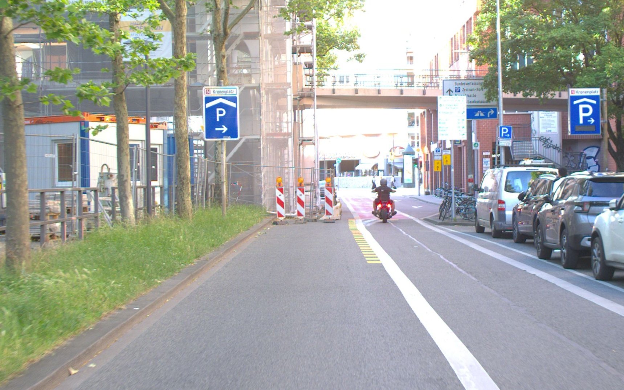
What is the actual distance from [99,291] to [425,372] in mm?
4177

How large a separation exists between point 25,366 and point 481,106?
4143cm

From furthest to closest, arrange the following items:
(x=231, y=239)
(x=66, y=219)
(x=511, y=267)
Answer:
(x=231, y=239) > (x=66, y=219) > (x=511, y=267)

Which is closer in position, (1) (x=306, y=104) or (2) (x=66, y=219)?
(2) (x=66, y=219)

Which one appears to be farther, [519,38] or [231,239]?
[519,38]

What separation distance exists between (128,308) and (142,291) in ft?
3.74

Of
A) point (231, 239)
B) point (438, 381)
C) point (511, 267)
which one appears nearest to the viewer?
point (438, 381)

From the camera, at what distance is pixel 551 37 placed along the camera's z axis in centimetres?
4149

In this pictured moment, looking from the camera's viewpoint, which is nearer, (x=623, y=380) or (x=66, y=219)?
(x=623, y=380)

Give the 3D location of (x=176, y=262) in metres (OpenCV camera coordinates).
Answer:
(-1.99, 0.99, 18.25)

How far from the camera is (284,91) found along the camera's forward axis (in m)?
48.8

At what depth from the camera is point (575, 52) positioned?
135 ft

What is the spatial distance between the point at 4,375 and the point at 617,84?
3464 cm

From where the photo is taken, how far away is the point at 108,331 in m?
11.8

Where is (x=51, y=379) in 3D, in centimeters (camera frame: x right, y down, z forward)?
(-190, 133, 908)

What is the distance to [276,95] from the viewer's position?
160ft

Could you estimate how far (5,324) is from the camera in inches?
381

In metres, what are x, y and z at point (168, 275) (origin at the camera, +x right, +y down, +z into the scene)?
(-1.99, 1.11, 17.24)

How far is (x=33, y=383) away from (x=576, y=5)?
37.7 metres

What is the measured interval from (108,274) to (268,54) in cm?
4042

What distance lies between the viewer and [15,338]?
9.68m

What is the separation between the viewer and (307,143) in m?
59.7

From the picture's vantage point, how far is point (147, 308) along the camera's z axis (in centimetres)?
1386
